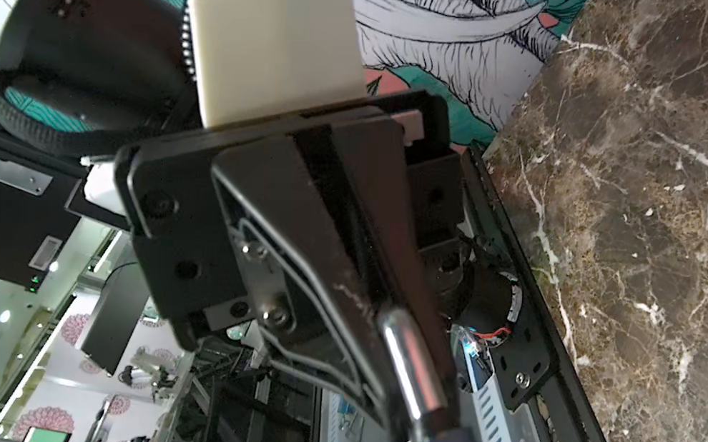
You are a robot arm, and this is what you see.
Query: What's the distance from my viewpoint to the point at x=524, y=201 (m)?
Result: 0.541 meters
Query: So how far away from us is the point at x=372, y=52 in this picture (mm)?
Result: 673 millimeters
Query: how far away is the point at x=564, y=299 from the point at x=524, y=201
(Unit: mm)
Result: 149 millimeters
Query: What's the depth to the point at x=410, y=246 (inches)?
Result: 4.5 inches
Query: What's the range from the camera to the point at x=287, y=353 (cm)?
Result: 14.3 centimeters
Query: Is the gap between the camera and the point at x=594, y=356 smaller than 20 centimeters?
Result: No
